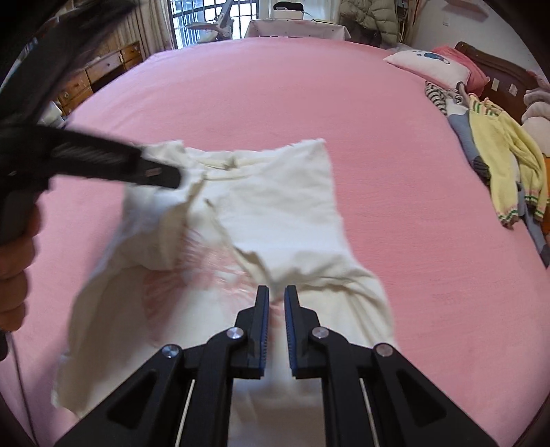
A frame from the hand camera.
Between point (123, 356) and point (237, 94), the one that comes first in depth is point (123, 356).
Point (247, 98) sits 31 cm from the camera.
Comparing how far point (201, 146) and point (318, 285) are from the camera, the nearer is point (318, 285).
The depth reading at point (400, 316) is 15 cm.
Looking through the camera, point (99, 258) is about 17 cm away.
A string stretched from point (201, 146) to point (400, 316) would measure 28 cm.
